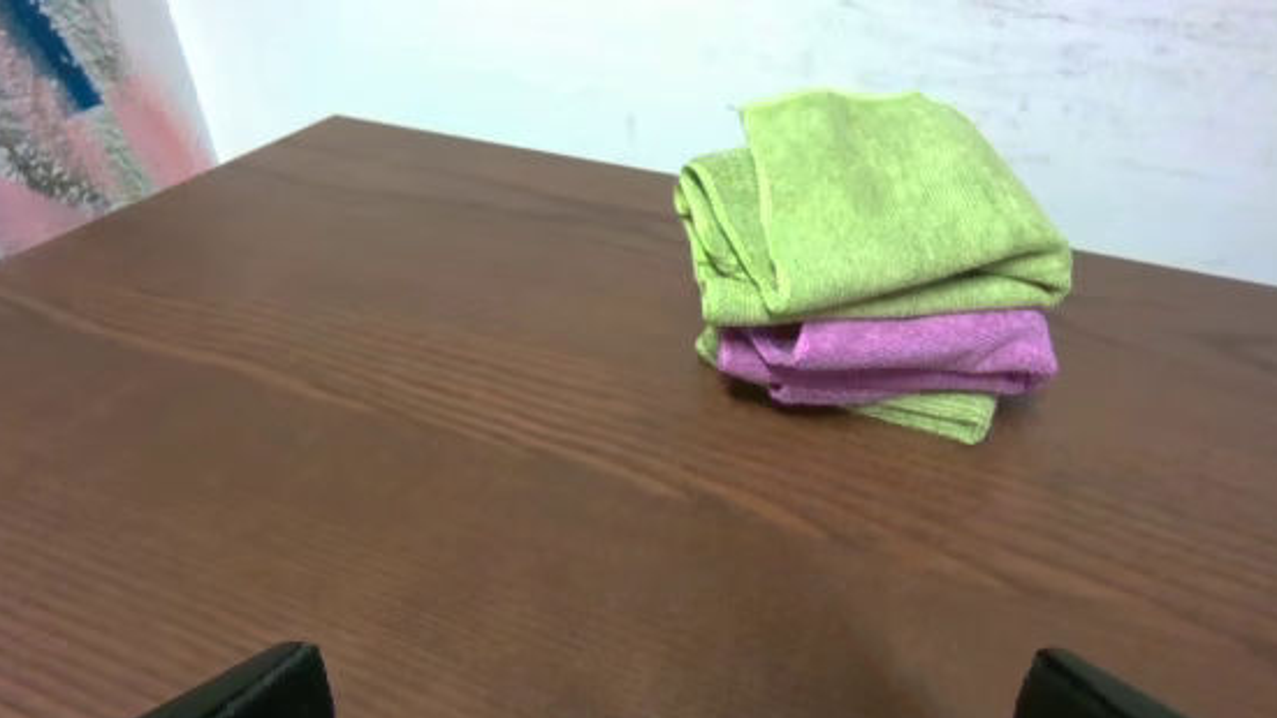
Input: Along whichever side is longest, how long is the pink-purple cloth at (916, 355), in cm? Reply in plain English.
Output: The true length of the pink-purple cloth at (916, 355), not its pixel size, is 14.8cm.
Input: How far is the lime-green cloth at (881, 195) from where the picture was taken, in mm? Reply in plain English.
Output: From where the picture was taken, the lime-green cloth at (881, 195) is about 327mm away.
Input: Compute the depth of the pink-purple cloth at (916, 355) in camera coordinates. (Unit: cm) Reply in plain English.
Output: In this image, the depth of the pink-purple cloth at (916, 355) is roughly 32.6cm.
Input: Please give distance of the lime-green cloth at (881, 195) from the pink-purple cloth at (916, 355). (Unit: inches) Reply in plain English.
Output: The actual distance between the lime-green cloth at (881, 195) and the pink-purple cloth at (916, 355) is close to 2.8in.
